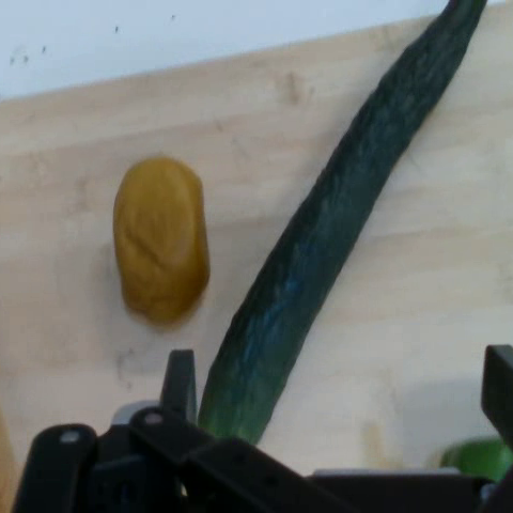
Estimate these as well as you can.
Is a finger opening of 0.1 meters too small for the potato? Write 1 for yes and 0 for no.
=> 0
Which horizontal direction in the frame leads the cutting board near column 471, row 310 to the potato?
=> Left.
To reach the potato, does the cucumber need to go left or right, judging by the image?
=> Left.
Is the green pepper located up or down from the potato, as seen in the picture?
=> Down.
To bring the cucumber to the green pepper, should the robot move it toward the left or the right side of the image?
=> Right.
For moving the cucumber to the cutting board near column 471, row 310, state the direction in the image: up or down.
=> Down.
